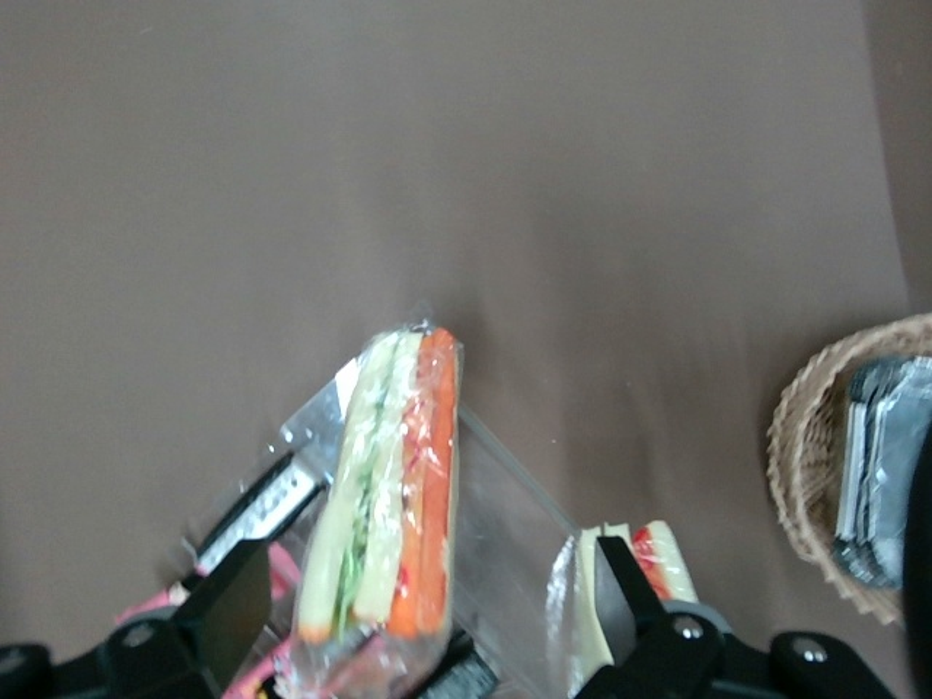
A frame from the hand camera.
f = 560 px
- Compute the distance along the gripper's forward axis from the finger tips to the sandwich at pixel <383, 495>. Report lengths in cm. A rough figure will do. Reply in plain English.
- Projected onto the approach axis, the distance from the fingertips to the sandwich at pixel <383, 495> comes to 6 cm.
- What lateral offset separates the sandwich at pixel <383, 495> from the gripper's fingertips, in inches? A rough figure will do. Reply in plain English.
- Seen from the wrist camera, the sandwich at pixel <383, 495> is offset from the fingertips by 1 in left.
